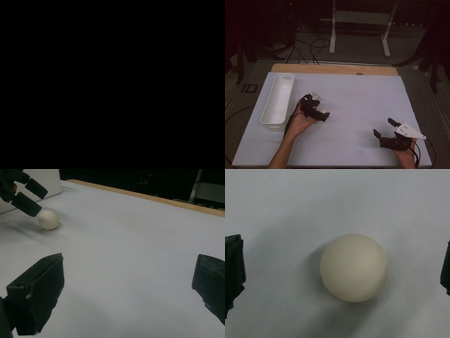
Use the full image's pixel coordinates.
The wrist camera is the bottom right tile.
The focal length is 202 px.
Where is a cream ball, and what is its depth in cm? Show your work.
Location: (353, 267)
Edges: (354, 234), (354, 302)
Size in the image = 302 - 234 = 68 px
True size ~ 3.9 cm
Depth = focal length * true size / size in the image = 202 * 3.9 / 68 = 11.6 cm
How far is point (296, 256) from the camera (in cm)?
14.5
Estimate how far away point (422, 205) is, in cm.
16.5
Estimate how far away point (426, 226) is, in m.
0.16
